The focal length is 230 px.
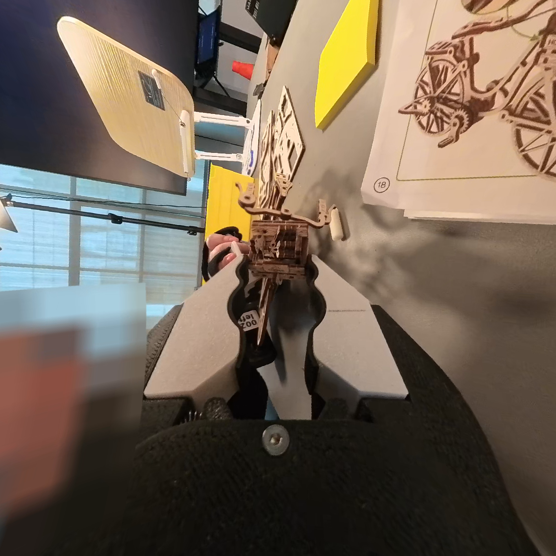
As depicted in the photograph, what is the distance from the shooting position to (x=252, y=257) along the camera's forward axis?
144 mm

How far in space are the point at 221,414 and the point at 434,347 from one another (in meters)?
0.10

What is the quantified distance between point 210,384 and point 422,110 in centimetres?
11.8

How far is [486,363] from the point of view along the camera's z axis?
9.1 centimetres

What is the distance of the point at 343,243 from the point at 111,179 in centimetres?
161.4

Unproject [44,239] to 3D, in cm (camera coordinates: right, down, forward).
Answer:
(-245.3, -40.4, 245.3)

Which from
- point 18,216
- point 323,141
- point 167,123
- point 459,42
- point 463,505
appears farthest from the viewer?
point 18,216

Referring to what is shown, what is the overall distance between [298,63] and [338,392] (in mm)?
414

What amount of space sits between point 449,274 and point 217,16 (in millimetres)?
1872

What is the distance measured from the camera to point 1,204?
2.593ft

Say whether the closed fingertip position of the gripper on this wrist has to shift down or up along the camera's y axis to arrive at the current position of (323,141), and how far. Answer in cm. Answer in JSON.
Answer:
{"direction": "up", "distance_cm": 12.4}

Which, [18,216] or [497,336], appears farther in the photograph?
[18,216]

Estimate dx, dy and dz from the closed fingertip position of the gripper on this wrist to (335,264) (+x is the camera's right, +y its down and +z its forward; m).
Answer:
(0.049, 0.002, 0.046)

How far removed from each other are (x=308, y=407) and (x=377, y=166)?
0.702ft

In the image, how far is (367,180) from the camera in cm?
10.2

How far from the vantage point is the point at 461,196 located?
0.259ft

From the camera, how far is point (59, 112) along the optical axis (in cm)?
121.6

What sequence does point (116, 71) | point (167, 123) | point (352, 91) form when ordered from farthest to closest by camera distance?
point (167, 123) > point (116, 71) > point (352, 91)

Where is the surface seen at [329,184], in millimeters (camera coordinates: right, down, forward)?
(48, -86, 216)

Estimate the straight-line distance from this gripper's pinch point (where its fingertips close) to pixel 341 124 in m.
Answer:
0.14

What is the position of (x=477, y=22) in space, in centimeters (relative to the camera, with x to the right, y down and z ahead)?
(6.2, -8.0, 7.3)

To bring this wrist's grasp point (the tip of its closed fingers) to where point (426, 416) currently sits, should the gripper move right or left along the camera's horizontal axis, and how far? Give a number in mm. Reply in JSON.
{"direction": "right", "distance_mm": 37}

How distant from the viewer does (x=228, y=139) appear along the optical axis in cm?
275.5

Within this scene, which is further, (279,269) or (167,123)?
(167,123)

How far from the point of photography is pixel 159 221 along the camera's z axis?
278.3cm

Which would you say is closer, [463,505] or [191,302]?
[463,505]

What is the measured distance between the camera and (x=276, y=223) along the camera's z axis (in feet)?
0.46
